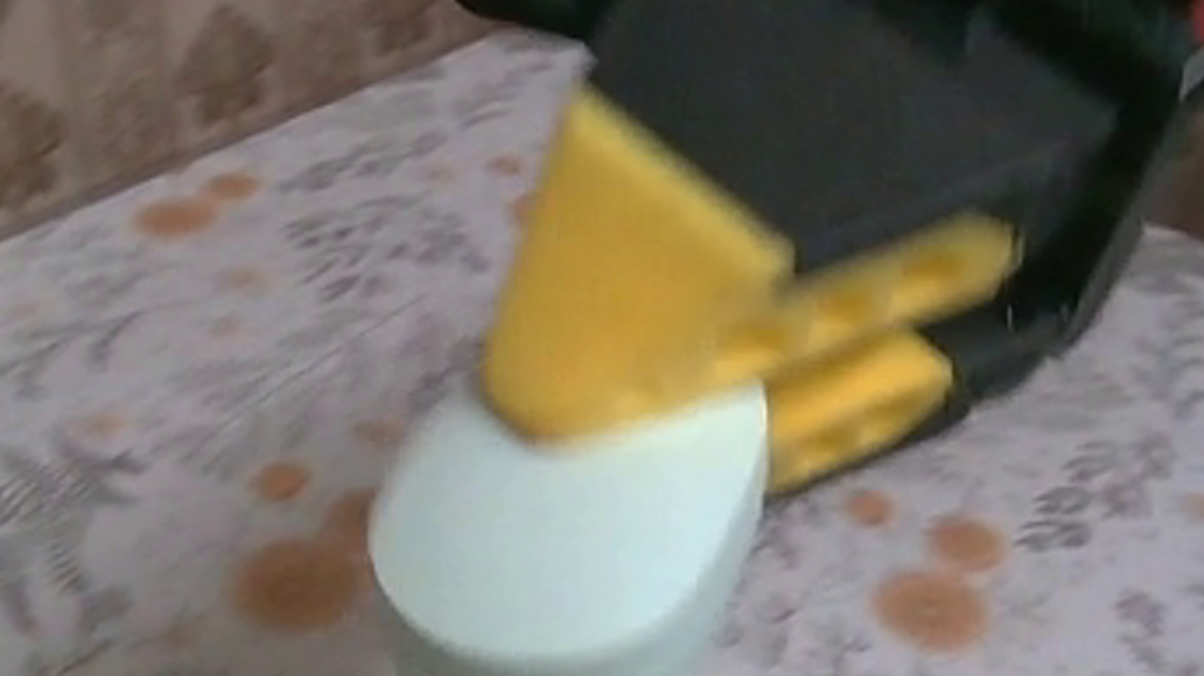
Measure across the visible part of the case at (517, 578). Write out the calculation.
True size ~ 4.1 cm
Opposite edges: (377, 584), (741, 571)
Apparent size = sqrt((741 - 377)**2 + (584 - 571)**2) = 364 px
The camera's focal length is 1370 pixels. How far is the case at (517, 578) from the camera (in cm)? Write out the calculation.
Depth = focal length * true size / apparent size = 1370 * 4.1 / 364 = 15.4 cm
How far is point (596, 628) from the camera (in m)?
0.143
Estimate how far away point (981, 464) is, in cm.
54.6
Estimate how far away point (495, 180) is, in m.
0.718
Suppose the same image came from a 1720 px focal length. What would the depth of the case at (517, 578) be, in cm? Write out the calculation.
Depth = focal length * true size / apparent size = 1720 * 4.1 / 364 = 19.4 cm
